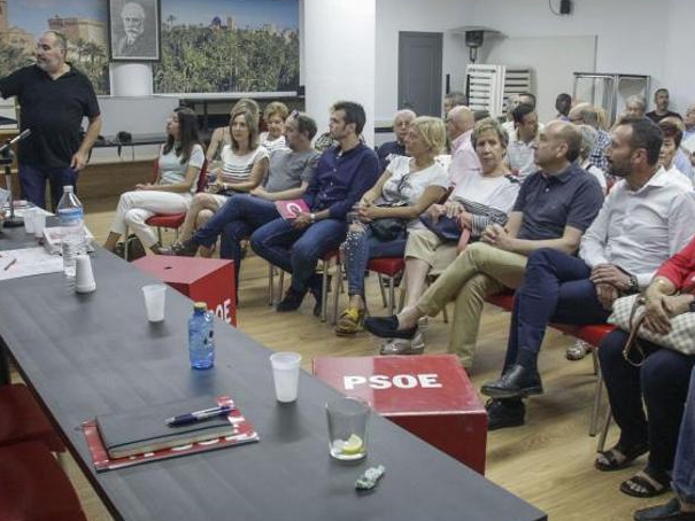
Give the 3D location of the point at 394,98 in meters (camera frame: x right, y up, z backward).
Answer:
(0.72, 2.49, -12.18)

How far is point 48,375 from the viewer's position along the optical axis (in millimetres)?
1936

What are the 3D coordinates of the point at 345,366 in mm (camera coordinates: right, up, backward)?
(-7, -343, -2564)

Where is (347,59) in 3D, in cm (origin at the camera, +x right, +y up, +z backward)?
(0, 162, -641)

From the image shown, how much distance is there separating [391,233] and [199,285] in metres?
1.33

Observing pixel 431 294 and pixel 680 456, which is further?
pixel 431 294

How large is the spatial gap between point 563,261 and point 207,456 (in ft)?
7.24

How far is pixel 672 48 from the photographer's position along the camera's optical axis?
990cm

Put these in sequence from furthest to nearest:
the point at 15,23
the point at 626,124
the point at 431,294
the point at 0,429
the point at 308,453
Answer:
the point at 15,23
the point at 431,294
the point at 626,124
the point at 0,429
the point at 308,453

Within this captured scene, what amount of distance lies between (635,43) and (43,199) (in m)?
8.10

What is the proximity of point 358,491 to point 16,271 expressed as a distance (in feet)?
6.20

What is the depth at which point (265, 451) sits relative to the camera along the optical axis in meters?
1.57

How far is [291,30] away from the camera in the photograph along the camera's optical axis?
11.0 meters

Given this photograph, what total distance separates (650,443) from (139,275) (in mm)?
1907

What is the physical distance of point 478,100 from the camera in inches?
476

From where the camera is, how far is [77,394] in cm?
184

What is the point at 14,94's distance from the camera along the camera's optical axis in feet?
16.4

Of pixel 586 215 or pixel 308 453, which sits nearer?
pixel 308 453

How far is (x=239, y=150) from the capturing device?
5560 millimetres

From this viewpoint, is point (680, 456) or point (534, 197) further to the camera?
point (534, 197)

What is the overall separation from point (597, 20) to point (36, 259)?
9650 millimetres

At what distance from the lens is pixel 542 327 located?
329 cm

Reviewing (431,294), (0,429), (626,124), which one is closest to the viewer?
(0,429)
